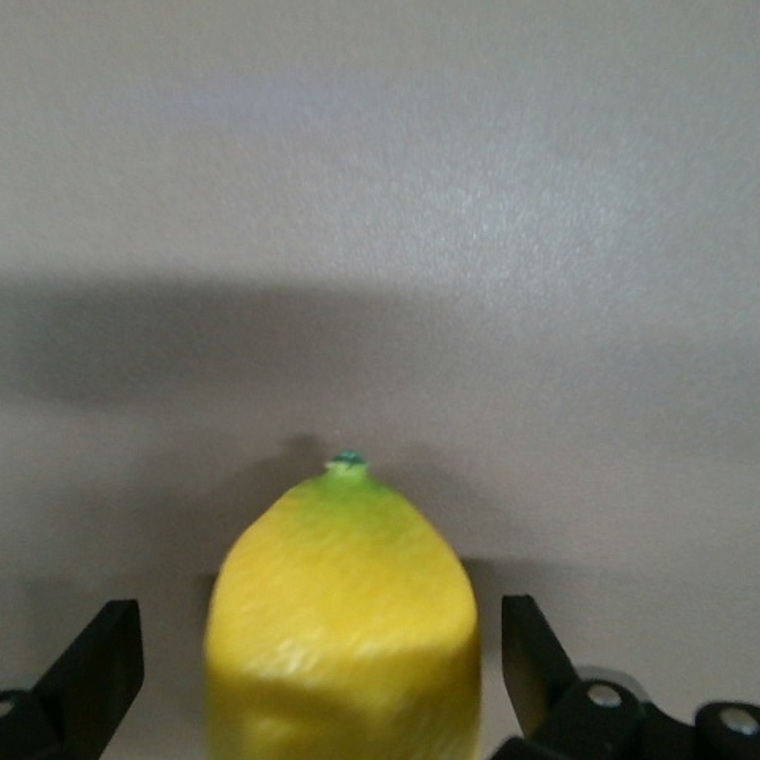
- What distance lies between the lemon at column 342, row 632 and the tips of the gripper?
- 0.057 meters
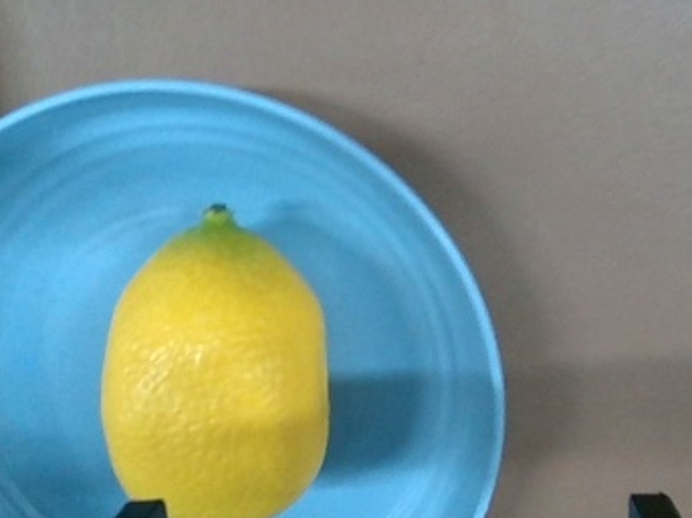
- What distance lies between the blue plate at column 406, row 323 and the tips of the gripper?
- 0.084 meters
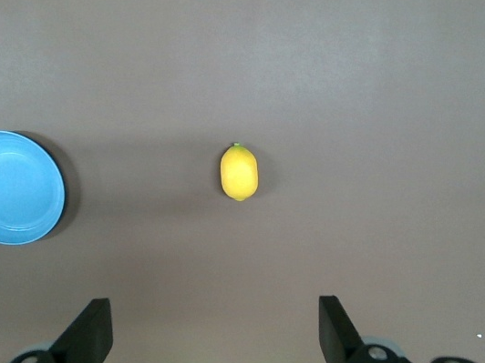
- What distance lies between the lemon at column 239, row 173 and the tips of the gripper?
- 0.383 meters
